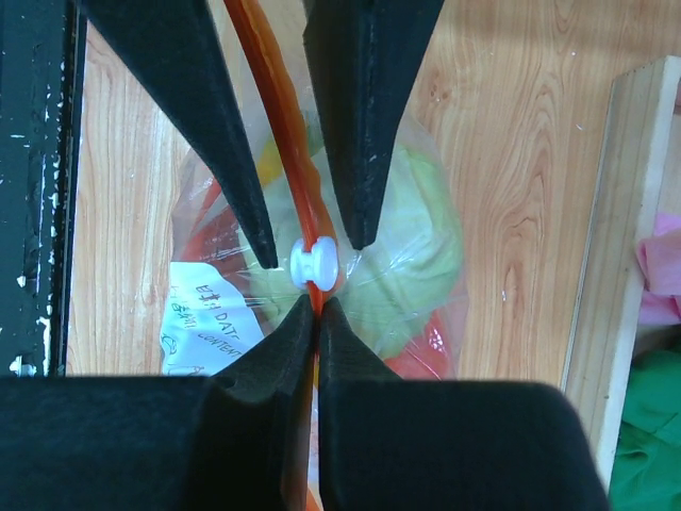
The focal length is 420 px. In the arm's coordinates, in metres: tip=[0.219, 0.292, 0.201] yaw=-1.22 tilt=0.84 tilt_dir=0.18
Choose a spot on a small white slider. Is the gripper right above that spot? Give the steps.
Small white slider: pixel (315, 266)
Spot straight below the gripper: (284, 267)
Gap right in the picture ≈ -0.005 m (measured parallel to the ground, though from here the point appears right of the landing spot)
Gap up in the picture ≈ 0.017 m
Picture right, in the arm's axes = (cos(yaw), sin(yaw)) = (cos(-1.22), sin(-1.22)) = (0.344, -0.939)
Picture up, in the arm's axes = (-sin(yaw), cos(yaw)) = (0.939, 0.344)
Move = gap right × picture right + gap up × picture up = -0.005 × (0.344, -0.939) + 0.017 × (0.939, 0.344) = (0.014, 0.011) m
Target = tip + move = (0.219, 0.292) + (0.014, 0.011) = (0.233, 0.303) m
Length of the move = √(0.014² + 0.011²) = 0.018 m
Lined up (within 0.02 m)? 0.018 < 0.02, so yes
